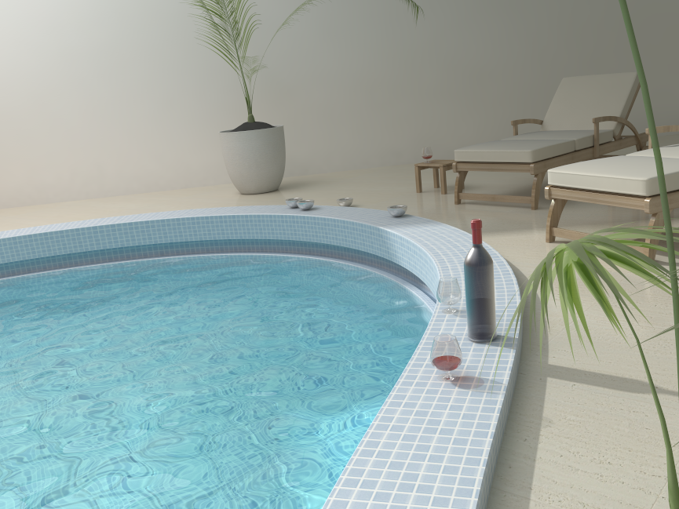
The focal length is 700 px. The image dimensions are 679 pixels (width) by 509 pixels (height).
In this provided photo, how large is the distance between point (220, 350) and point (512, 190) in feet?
10.5

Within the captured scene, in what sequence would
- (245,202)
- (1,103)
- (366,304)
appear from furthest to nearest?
(1,103) → (245,202) → (366,304)

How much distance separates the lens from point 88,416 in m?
2.99

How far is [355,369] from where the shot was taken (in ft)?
10.4

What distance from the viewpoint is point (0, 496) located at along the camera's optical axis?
96.0 inches

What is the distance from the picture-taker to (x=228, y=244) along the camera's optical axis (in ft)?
19.0

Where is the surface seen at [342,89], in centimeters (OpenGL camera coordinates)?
(4, 190, -802)

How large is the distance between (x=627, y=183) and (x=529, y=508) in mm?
2272

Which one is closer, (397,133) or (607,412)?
(607,412)

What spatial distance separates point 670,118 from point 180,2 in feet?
19.5

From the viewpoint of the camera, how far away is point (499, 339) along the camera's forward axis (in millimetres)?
2468

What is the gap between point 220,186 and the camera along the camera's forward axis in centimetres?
800

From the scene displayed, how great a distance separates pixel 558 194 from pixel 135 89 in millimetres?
5455

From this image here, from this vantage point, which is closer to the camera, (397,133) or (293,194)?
(293,194)

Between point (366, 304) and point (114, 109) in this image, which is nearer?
point (366, 304)

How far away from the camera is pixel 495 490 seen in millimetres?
1719

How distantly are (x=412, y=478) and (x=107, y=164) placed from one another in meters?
7.07

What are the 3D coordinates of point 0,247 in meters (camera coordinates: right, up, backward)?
(-2.70, 0.06, -5.62)

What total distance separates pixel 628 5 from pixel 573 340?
687 cm

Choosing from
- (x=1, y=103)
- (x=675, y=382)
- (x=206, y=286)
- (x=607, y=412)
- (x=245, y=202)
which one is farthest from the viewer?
(x=1, y=103)

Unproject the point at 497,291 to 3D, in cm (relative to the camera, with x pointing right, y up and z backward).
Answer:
(68, -16, -300)

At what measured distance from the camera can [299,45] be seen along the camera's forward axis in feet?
25.8

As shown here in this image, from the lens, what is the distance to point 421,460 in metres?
1.74
